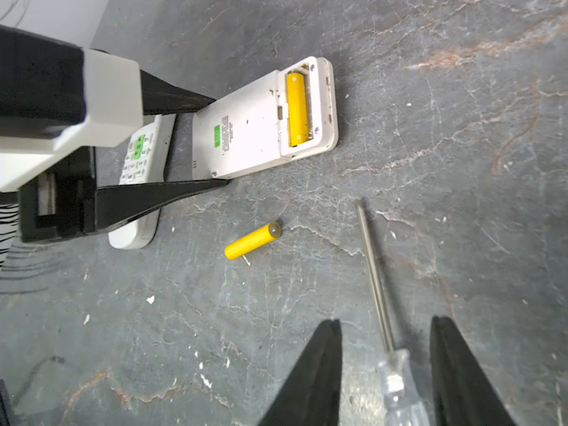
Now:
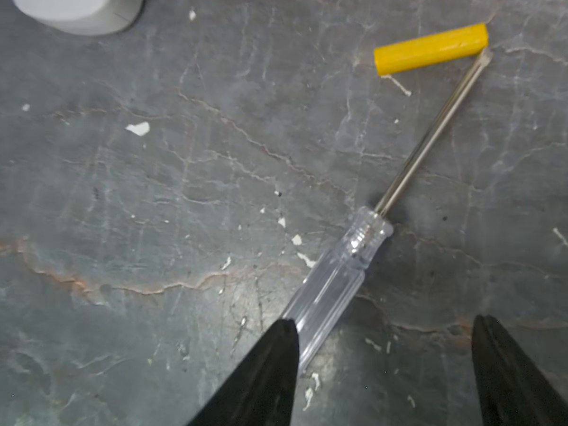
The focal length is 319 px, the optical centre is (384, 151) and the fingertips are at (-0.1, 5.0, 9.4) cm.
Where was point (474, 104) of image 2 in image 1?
[275, 268]
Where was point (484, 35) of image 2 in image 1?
[268, 231]
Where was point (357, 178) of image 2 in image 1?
[226, 323]
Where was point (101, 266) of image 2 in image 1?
[132, 385]
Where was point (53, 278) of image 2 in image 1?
[116, 393]
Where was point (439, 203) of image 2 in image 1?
[258, 337]
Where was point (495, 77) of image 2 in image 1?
[285, 247]
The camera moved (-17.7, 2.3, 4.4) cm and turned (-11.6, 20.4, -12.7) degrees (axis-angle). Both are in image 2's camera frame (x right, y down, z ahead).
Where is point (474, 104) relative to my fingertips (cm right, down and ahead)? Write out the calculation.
Same point in image 1: (275, 268)
Lens distortion: small
Corrected for the turn = (275, 268) rotated by (11.6, -20.4, 12.7) degrees = (112, 172)
Disparity in x = 112 - 474 = -362 px
Pixels from centre = 112 - 384 = -272 px
Depth = (focal length * move right - pixels from centre * move ahead) / disparity = (319 * (-17.7) - (-272) * 4.4) / (-362) = (-5646.3 - (-1196.8)) / (-362) = -4449.5 / (-362) = 12.3 cm
Right of the camera = (x - centre x) * depth / focal length = (474 - 384) * 12.3 / 319 = 3.5 cm
Down from the camera = (y - centre y) * depth / focal length = (104 - 151) * 12.3 / 319 = -1.8 cm
Offset = (right, down, depth) - fingertips = (3.5, -1.8, 12.3) - (-0.1, 5.0, 9.4) = (3.6, -6.8, 2.9) cm
Between the fingers? no
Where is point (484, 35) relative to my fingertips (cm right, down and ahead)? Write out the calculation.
Same point in image 1: (268, 231)
Lens distortion: small
Corrected for the turn = (268, 231) rotated by (11.6, -20.4, 12.7) degrees = (107, 128)
Disparity in x = 107 - 484 = -377 px
Pixels from centre = 107 - 384 = -277 px
Depth = (focal length * move right - pixels from centre * move ahead) / disparity = (319 * (-17.7) - (-277) * 4.4) / (-377) = (-5646.3 - (-1218.8)) / (-377) = -4427.5 / (-377) = 11.7 cm
Right of the camera: about 3.7 cm
Down from the camera: about -4.0 cm
Offset = (right, down, depth) - fingertips = (3.7, -4.0, 11.7) - (-0.1, 5.0, 9.4) = (3.8, -9.0, 2.3) cm
Between the fingers? no
